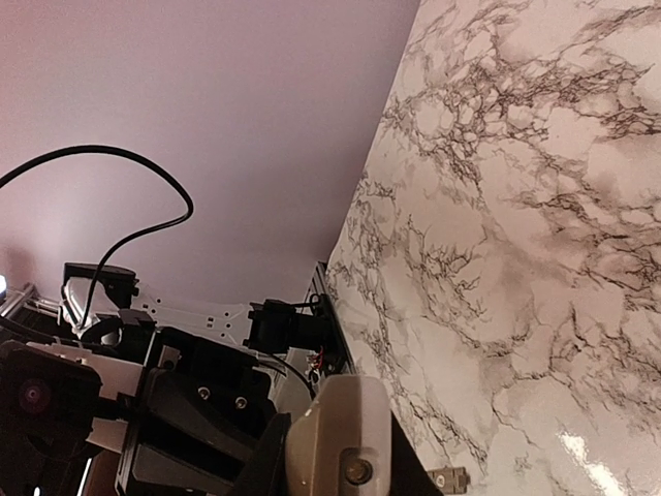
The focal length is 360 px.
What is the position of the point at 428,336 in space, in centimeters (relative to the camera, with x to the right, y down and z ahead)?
(10.8, 9.3, 34.6)

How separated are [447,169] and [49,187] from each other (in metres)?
0.79

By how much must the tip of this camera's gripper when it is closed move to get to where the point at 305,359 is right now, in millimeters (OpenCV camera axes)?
(-38, 187, 628)

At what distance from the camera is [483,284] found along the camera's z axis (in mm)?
286

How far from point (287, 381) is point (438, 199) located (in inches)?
24.45

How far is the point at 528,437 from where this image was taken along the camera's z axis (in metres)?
0.19

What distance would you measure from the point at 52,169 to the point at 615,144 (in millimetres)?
909

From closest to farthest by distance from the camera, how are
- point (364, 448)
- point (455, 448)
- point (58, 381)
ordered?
point (364, 448), point (58, 381), point (455, 448)

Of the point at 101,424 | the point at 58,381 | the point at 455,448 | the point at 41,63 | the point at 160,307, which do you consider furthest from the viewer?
the point at 41,63

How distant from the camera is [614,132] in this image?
176 mm

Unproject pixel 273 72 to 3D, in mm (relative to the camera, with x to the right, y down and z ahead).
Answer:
(-96, -336, 635)

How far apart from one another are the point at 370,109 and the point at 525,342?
1.910 feet

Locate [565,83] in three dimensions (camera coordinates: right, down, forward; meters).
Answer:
(0.198, -0.132, 0.222)

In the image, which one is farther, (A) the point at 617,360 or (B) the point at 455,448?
(B) the point at 455,448

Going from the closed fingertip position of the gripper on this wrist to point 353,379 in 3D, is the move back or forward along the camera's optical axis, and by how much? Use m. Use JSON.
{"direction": "back", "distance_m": 0.025}

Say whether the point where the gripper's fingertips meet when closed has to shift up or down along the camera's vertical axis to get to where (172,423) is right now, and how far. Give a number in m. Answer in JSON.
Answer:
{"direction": "down", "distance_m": 0.021}

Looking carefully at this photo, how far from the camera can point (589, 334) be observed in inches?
6.83

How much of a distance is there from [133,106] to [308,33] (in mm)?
377

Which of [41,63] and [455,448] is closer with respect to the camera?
[455,448]

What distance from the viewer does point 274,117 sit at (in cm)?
66.8

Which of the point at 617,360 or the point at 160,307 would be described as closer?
the point at 617,360

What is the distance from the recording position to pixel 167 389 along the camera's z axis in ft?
0.43

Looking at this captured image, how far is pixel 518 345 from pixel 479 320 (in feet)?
0.17

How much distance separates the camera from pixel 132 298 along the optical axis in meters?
0.47

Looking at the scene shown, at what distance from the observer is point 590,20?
0.632 feet

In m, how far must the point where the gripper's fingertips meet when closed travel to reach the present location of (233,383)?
0.10

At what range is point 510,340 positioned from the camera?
0.784 ft
